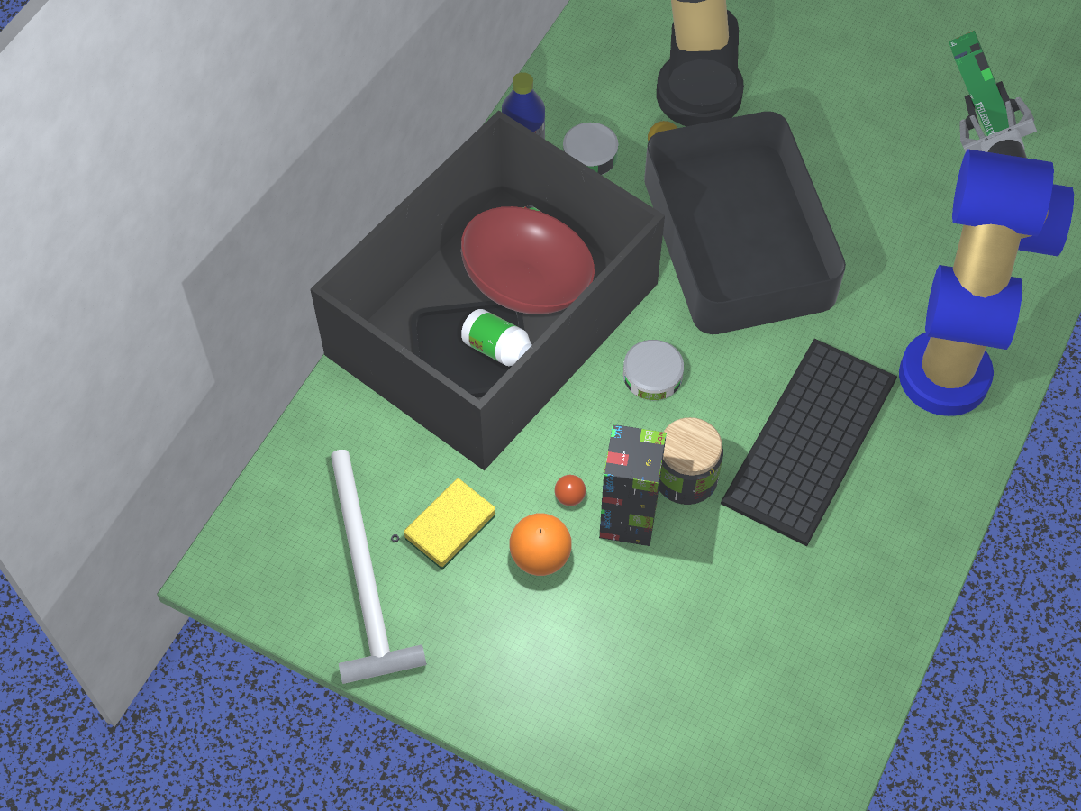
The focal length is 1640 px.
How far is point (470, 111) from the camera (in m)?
3.427
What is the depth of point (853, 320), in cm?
239.0
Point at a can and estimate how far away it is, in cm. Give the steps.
Position in the image: (653, 369)
Opposite edges: (623, 369), (683, 369)
Size in the image = 683 − 623 = 60 px
Real size ≈ 8.4 cm
Depth = focal length × real size ÷ size in the image = 1640 × 8.4 ÷ 60 = 229.6 cm
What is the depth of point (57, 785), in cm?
300.4
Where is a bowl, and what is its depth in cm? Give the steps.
Position in the image: (526, 259)
Opposite edges: (480, 214), (570, 304)
Size in the image = √((570 − 480)² + (304 − 214)²) = 127 px
Real size ≈ 18.2 cm
Depth = focal length × real size ÷ size in the image = 1640 × 18.2 ÷ 127 = 235.0 cm
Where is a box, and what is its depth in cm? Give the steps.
Position in the image: (631, 484)
Opposite edges: (603, 480), (658, 489)
Size in the image = √((658 − 603)² + (489 − 480)²) = 56 px
Real size ≈ 6.9 cm
Depth = focal length × real size ÷ size in the image = 1640 × 6.9 ÷ 56 = 202.1 cm
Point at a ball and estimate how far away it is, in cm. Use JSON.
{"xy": [569, 490], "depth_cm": 220.5}
